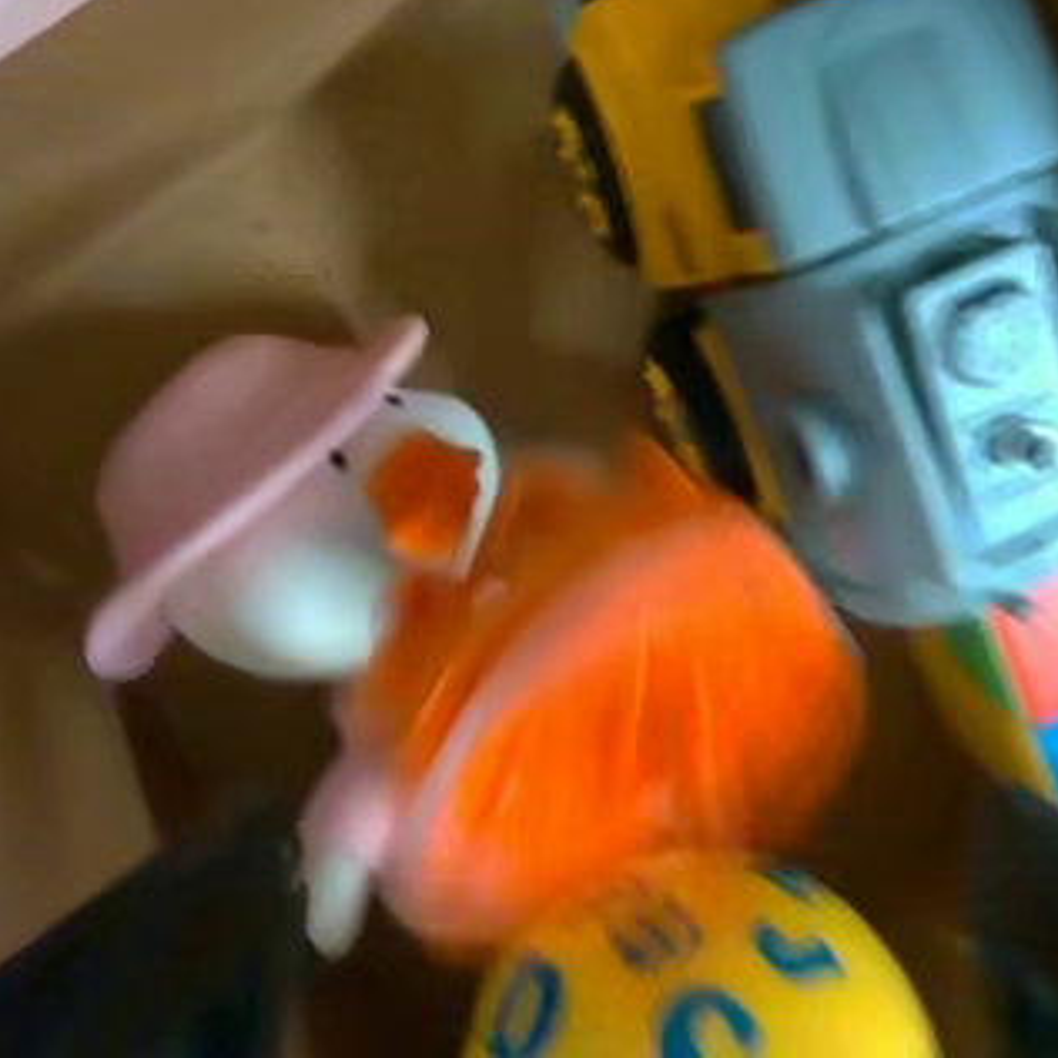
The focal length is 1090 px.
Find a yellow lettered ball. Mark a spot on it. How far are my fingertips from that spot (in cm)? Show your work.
Where the fingertips would meet: pixel (629, 842), depth ≈ 9.5 cm
Yellow lettered ball: pixel (714, 962), depth ≈ 13.6 cm
Forward = object depth − fingertip depth = 13.6 − 9.5 = 4.1 cm
Right of the fingertips ≈ 1.0 cm
Down from the fingertips ≈ 3.0 cm
Distance = √(forward² + right² + down²) = √(4.1² + 1.0² + 3.0²) = 5.2 cm
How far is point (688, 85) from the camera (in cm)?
14.4
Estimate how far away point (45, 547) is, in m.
0.188
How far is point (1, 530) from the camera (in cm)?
18.5
